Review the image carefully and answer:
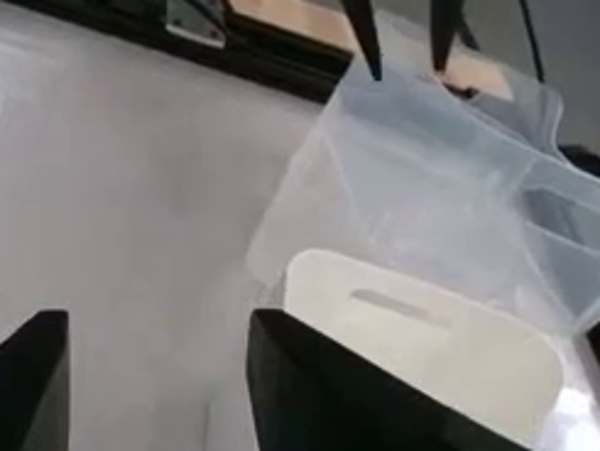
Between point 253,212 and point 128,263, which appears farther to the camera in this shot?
point 253,212

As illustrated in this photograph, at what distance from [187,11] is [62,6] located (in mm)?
103

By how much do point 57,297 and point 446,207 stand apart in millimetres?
215

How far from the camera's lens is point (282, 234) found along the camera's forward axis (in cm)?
47.8

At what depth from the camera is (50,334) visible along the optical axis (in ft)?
0.302

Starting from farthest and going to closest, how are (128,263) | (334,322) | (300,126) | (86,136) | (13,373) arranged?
1. (300,126)
2. (86,136)
3. (128,263)
4. (334,322)
5. (13,373)

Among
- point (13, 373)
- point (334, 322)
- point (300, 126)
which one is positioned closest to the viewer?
point (13, 373)

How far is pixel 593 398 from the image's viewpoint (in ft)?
1.836

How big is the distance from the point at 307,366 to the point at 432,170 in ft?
1.222

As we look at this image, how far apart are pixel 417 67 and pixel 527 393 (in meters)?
0.175

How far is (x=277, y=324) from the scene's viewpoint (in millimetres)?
103

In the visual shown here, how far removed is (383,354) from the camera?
41.4cm

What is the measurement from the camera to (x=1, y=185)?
44.9 cm

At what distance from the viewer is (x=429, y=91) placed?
1.448 ft

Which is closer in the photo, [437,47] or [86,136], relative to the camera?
[437,47]

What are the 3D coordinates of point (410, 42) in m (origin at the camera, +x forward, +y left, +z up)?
(0.473, -0.058, 0.102)

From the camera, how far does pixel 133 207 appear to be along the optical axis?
1.609ft

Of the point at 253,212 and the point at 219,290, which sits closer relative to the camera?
the point at 219,290

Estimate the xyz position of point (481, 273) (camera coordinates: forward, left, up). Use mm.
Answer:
(480, -96, -26)

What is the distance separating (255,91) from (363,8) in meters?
0.257

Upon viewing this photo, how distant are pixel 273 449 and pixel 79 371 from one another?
31.1 centimetres

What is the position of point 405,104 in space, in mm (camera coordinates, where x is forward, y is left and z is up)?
(441, -52, 63)

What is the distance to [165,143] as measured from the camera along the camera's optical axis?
55.0 centimetres
